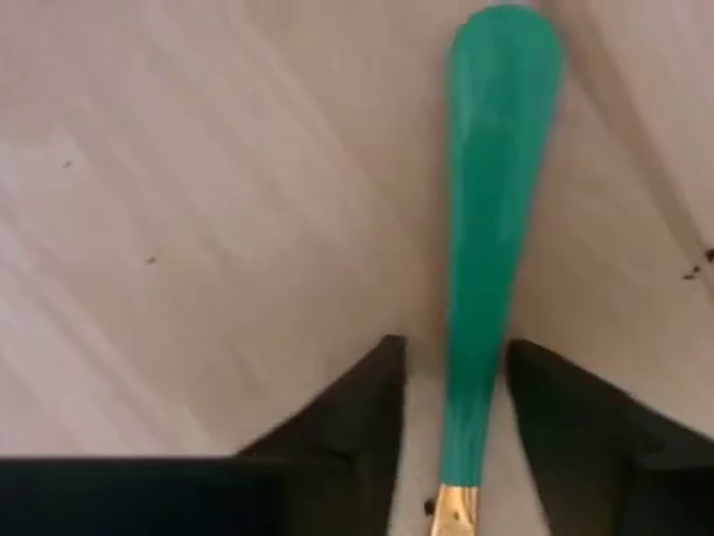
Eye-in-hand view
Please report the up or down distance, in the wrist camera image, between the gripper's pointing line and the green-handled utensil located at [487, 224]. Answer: up 37 mm
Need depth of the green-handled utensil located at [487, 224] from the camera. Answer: ~75 mm
